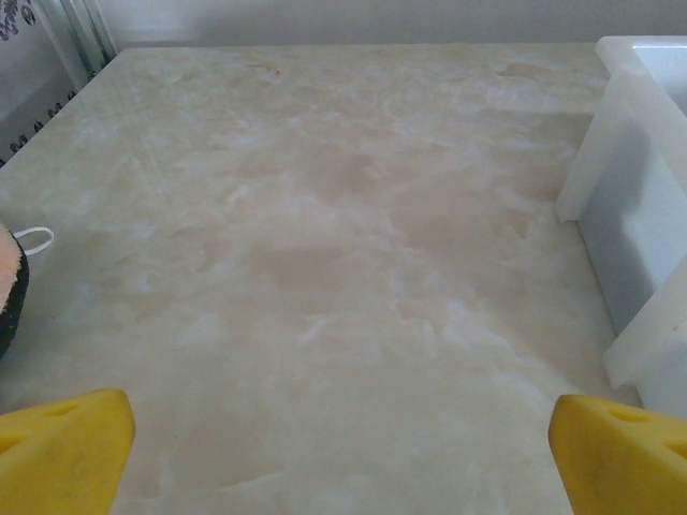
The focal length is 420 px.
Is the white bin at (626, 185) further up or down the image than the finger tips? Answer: up
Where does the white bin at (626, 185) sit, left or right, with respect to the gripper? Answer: right
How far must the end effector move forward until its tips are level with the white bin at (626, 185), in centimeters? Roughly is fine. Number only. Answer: 10
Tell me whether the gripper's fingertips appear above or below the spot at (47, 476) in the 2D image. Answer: above
